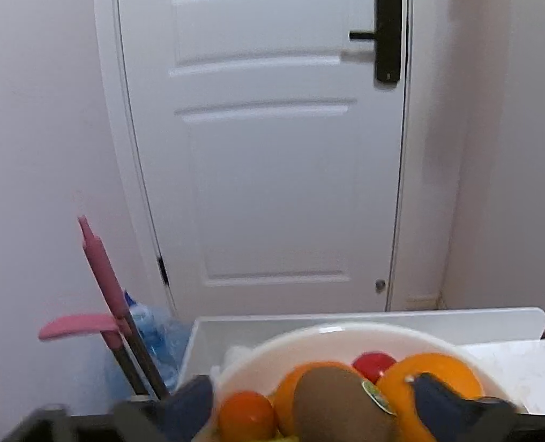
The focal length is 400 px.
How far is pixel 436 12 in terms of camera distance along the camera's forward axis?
35.62 inches

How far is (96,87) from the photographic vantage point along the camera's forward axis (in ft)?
3.263

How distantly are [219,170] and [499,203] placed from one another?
76.8 cm

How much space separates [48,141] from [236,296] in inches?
32.80

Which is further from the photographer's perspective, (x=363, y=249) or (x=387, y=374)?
(x=363, y=249)

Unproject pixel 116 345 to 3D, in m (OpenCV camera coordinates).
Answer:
(-0.184, 0.137, 0.423)

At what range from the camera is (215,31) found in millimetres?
982

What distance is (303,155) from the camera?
112.8cm

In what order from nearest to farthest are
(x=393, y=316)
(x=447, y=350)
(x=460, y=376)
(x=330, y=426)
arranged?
(x=330, y=426) < (x=460, y=376) < (x=447, y=350) < (x=393, y=316)

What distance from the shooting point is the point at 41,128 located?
2.494 ft

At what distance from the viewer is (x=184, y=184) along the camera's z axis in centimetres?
118.6

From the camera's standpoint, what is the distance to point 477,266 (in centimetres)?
100.7

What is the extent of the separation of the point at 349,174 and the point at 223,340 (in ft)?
3.065

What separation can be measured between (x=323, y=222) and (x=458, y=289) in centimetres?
47.6

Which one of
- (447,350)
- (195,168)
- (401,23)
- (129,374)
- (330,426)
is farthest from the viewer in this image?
(195,168)

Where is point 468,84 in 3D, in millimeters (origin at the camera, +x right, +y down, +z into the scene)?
(530, -408, 986)

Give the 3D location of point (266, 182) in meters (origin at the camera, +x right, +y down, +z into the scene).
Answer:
(-0.020, -0.113, 1.172)

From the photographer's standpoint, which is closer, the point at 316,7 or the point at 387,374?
the point at 387,374

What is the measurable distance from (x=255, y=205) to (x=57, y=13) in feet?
2.624

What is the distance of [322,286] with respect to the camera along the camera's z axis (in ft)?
4.385

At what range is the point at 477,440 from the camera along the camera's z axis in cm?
6.7

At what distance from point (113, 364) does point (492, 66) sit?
1.162 metres

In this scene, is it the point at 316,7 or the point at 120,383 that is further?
the point at 316,7
